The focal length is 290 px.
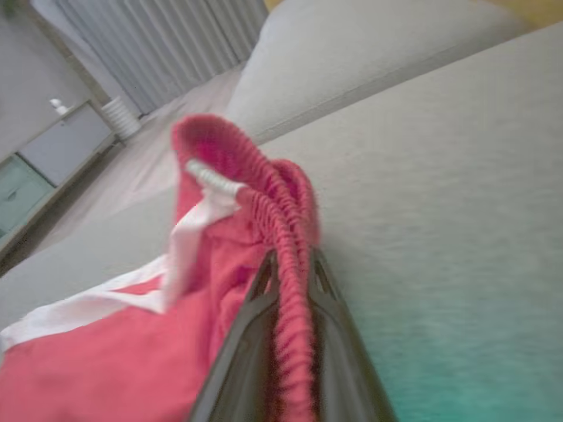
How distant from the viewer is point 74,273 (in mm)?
306

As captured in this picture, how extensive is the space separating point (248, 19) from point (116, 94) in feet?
5.624

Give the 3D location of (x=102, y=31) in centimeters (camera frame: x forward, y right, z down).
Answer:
(332.4, -197.1, -197.8)

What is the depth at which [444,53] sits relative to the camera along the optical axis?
0.423 metres

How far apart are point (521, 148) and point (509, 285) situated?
89mm

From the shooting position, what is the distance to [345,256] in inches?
6.01

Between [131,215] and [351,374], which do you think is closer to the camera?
[351,374]

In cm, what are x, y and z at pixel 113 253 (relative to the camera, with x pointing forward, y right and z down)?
(29.1, -16.9, 4.3)

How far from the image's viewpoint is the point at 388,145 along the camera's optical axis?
0.212 m

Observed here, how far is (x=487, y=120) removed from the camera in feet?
0.606

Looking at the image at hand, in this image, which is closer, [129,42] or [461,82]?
[461,82]

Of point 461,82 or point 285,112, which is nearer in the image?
point 461,82

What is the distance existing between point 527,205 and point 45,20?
12.407ft

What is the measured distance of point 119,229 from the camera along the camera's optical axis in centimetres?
33.8

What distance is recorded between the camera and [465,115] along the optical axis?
0.199 meters

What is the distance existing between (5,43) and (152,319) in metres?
3.536

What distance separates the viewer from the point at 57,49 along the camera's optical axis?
9.155 ft

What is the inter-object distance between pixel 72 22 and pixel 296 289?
444.3 centimetres

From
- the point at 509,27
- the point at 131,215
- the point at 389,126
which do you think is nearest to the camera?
the point at 389,126

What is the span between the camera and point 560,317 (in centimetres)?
9.3

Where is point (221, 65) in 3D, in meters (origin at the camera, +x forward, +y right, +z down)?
(3.484, -0.685, -1.678)

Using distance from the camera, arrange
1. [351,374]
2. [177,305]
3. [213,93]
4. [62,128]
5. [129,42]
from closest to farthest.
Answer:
[351,374] → [177,305] → [62,128] → [213,93] → [129,42]
